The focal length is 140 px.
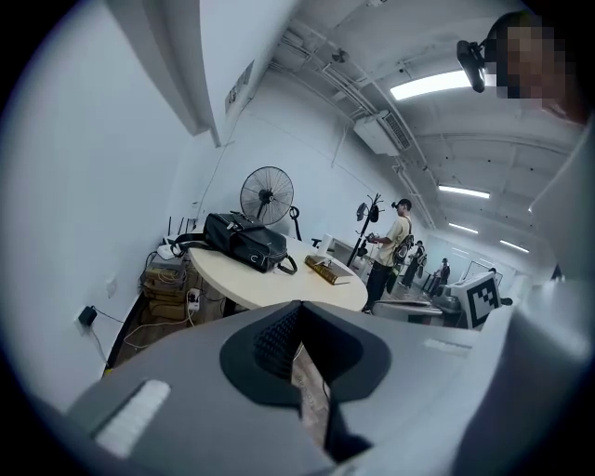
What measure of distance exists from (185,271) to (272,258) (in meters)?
0.877

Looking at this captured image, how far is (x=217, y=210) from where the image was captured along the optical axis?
1695 millimetres

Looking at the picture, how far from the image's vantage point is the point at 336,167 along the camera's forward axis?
238.8cm

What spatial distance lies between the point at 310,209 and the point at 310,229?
13.57 inches

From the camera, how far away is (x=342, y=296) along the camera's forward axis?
1.674 ft

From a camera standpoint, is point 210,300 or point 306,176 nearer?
point 210,300

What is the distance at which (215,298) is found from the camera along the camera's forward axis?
43.21 inches

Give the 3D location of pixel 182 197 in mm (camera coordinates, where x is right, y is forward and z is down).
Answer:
(-1133, 1109, -362)

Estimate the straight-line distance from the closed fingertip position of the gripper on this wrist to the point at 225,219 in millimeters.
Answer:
464

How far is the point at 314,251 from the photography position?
3.536 feet

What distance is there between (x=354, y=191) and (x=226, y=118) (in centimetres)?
251.0

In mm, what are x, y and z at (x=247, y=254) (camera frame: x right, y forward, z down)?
(-180, 472, 69)

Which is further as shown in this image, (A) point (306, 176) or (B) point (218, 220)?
(A) point (306, 176)

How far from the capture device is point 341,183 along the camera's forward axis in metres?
2.522

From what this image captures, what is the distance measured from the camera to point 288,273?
1.743 feet

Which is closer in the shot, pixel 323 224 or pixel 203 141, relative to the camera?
pixel 203 141

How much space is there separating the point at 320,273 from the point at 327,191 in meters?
2.079

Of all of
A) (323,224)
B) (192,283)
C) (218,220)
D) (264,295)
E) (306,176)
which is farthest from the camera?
(323,224)

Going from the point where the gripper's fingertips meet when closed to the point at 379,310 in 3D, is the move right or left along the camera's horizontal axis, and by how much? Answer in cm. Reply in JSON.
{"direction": "right", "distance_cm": 11.2}

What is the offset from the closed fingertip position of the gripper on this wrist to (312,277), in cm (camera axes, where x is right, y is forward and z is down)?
(5.2, 48.0, 13.3)

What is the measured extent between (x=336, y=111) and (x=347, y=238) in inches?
101.21

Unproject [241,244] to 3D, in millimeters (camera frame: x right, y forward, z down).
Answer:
(-204, 473, 37)

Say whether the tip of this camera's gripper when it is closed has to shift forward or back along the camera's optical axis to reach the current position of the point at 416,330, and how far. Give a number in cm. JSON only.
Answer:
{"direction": "back", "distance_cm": 6.4}

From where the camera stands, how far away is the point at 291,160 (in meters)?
2.012

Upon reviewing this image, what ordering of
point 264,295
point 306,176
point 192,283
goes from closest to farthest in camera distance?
point 264,295 < point 192,283 < point 306,176

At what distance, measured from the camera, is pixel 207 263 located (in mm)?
385

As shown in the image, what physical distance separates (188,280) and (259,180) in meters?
1.266
